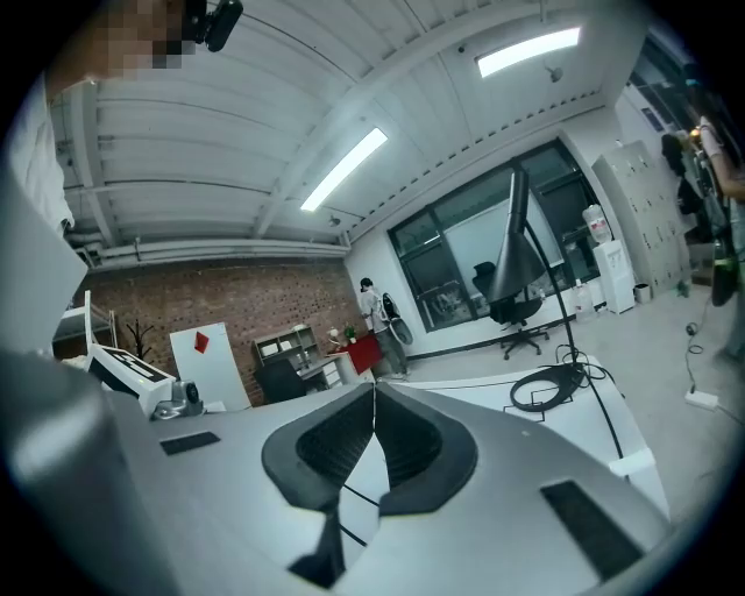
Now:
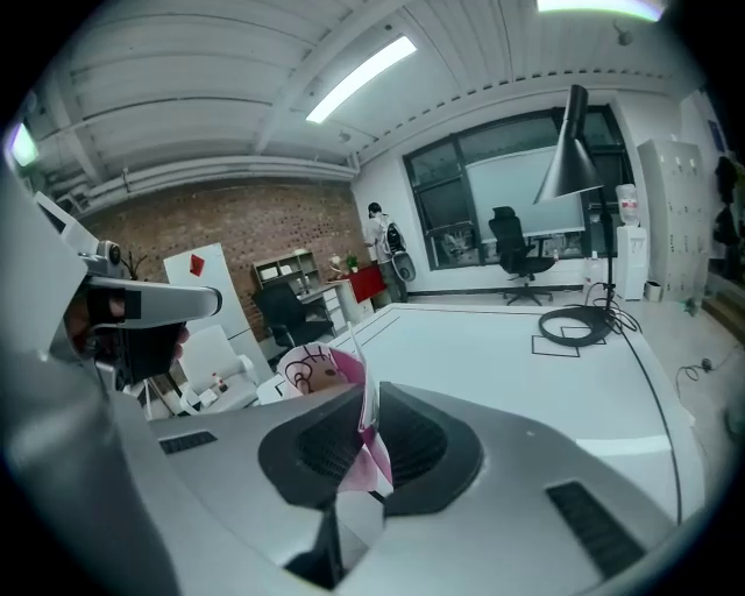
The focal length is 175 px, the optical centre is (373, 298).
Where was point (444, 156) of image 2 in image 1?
[424, 224]
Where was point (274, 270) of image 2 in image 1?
[274, 346]
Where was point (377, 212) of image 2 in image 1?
[369, 286]
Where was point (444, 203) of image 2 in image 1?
[429, 268]
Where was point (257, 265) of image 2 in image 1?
[258, 342]
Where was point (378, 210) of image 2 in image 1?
[370, 284]
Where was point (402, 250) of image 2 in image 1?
[397, 317]
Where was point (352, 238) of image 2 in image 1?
[348, 310]
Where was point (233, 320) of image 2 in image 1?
[234, 398]
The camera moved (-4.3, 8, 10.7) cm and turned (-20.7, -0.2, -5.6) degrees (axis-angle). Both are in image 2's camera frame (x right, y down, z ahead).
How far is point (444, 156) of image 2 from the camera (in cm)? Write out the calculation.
Same point in image 1: (424, 224)
Lens distortion: too large to triangulate
Depth by eye: about 228.9 cm
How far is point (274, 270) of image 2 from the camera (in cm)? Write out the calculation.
Same point in image 1: (274, 346)
Lens distortion: too large to triangulate
Depth by eye: about 201.9 cm
